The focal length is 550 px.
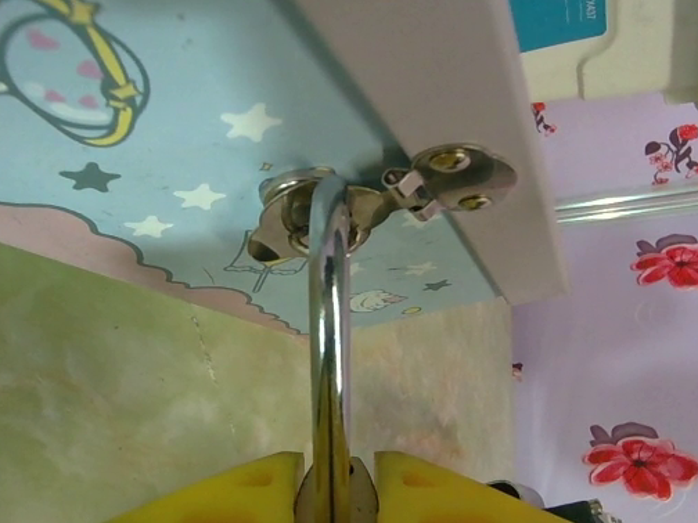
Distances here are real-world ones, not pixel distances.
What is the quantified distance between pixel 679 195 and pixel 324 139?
0.850m

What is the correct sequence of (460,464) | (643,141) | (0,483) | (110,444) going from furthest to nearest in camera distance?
(643,141) > (460,464) > (110,444) > (0,483)

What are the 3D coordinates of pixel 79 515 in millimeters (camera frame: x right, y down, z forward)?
(-54, 51, 105)

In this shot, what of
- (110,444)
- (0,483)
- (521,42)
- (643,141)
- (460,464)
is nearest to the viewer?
(0,483)

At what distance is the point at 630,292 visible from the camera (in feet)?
2.455

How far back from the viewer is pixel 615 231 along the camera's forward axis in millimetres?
800

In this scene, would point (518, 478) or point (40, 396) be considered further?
point (518, 478)

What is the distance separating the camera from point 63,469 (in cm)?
10.3

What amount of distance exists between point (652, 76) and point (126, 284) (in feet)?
1.004

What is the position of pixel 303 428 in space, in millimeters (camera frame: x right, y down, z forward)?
(-16, 60, 192)

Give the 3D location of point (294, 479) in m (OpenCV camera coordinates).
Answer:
(-0.008, 0.032, 0.078)

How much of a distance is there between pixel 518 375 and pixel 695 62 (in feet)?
1.734

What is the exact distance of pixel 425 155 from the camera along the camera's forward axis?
0.212 feet

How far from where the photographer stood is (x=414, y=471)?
8.2 centimetres

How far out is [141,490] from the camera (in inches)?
4.74

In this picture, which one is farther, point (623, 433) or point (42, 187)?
point (623, 433)

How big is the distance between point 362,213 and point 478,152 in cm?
1.9

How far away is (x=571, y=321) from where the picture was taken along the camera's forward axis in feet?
2.490

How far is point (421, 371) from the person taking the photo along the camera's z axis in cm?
32.9

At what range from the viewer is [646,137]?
2.338ft

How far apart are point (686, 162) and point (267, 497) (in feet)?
2.713

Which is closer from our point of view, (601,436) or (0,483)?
(0,483)

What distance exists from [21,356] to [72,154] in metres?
0.056
